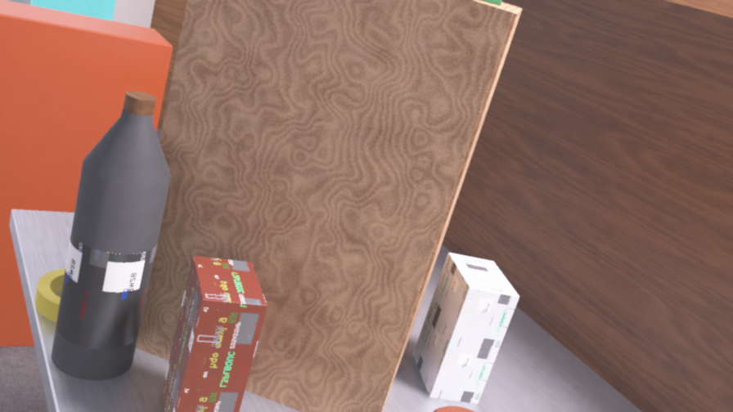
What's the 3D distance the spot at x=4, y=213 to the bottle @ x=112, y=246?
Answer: approx 128.9cm
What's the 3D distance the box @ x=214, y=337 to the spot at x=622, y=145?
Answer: approx 73.0cm
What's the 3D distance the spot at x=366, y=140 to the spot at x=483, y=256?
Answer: approx 70.1cm
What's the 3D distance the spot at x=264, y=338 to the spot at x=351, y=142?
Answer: approx 25.1cm
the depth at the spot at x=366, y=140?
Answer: Estimated at 75.5cm.
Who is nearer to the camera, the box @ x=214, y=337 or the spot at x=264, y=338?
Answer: Looks like the box @ x=214, y=337.
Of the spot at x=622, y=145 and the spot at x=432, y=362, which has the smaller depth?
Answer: The spot at x=432, y=362 is nearer the lens.
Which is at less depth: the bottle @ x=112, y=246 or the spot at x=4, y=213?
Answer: The bottle @ x=112, y=246 is the nearer one.
